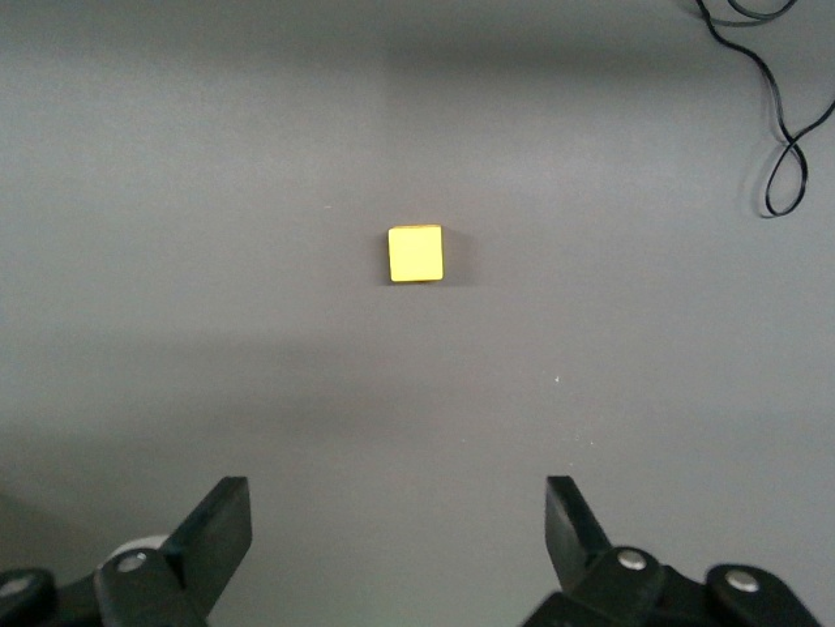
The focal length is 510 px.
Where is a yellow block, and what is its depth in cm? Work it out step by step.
Pixel: (415, 251)
Opposite edges: (414, 226), (417, 281)
Apparent size = sqrt((417 - 414)^2 + (281 - 226)^2) = 55 px
True size: about 5.2 cm
Depth = focal length * true size / apparent size = 510 * 5.2 / 55 = 48.2 cm
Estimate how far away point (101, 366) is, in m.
0.575
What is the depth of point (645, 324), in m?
0.543
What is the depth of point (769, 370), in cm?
54.8
